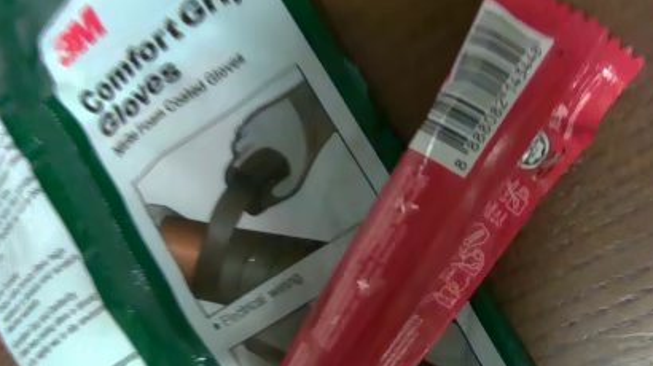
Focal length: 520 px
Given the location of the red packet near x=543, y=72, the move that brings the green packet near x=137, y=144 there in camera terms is 86 millimeters to the right, 5 millimeters up and 33 millimeters back.
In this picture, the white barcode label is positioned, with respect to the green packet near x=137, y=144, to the right.
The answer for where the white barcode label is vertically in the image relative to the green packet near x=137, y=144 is up.
